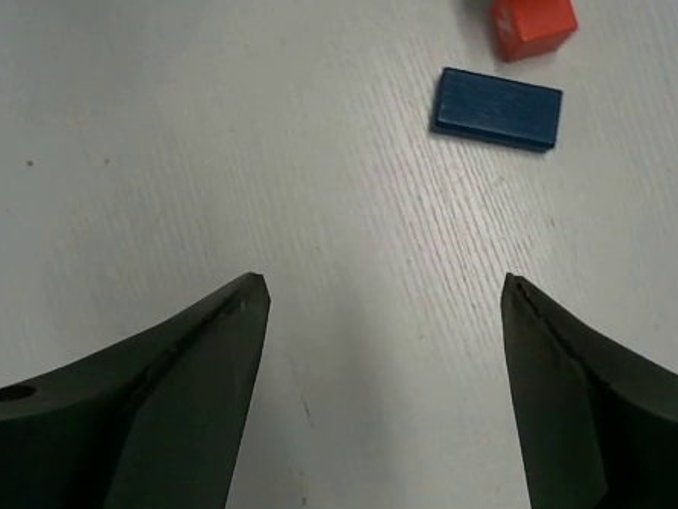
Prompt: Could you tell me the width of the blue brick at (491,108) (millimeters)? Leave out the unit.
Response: 31

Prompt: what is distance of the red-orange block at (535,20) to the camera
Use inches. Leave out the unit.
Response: 10.8

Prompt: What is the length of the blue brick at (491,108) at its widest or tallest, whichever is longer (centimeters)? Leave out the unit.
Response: 6.0

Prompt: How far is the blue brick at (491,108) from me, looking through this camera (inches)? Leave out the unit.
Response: 11.2

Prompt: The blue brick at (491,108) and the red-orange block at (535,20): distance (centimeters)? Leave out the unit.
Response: 4.5

